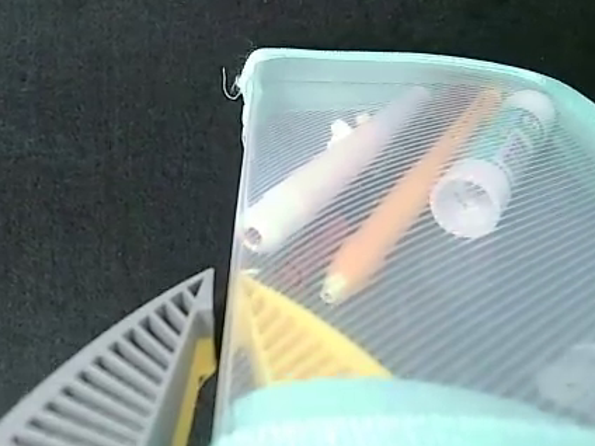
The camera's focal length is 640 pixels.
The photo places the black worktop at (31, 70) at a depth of 25.0 centimetres.
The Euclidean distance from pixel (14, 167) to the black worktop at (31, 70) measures 4.0 centimetres.
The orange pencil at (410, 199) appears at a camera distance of 22.3 centimetres.
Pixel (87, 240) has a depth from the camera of 25.9 centimetres.
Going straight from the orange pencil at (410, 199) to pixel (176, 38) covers 11.4 centimetres.
